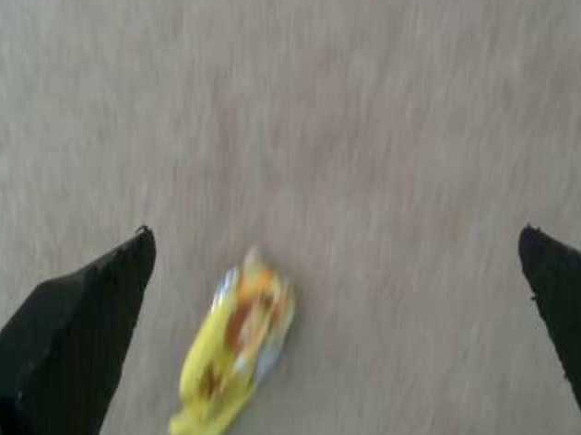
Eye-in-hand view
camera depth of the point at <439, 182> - 284 mm.
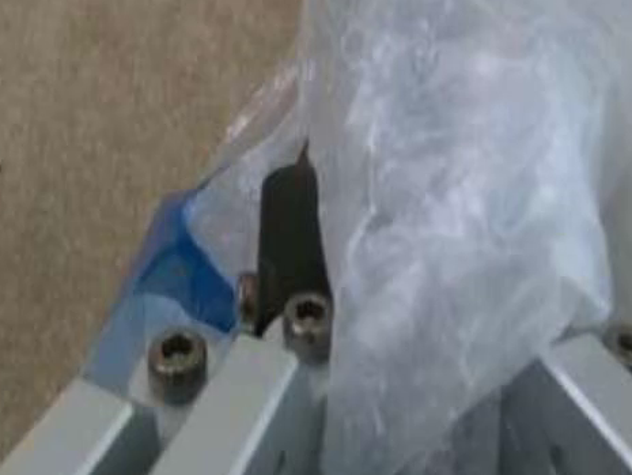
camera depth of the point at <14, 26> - 478 mm.
